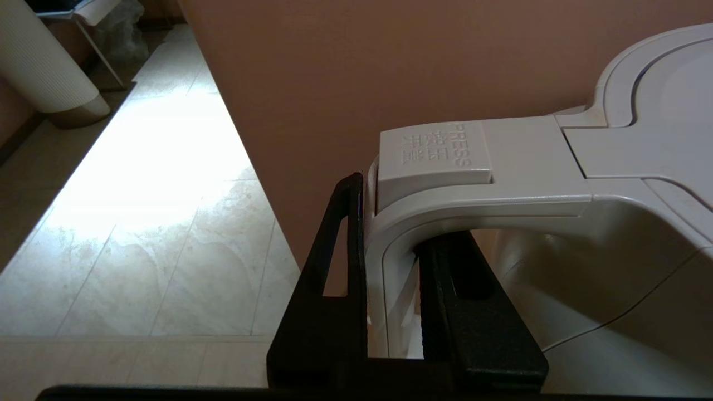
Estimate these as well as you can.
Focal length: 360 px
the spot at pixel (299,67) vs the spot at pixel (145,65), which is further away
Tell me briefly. The spot at pixel (145,65), I'd say.
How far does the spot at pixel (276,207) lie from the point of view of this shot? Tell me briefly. Looks like 56.2cm.
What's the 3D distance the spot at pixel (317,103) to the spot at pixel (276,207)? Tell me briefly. Estimated: 20.0cm.
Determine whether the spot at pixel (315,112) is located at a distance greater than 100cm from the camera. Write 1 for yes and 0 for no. 0
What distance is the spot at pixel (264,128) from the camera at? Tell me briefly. I'd estimate 45.1cm.
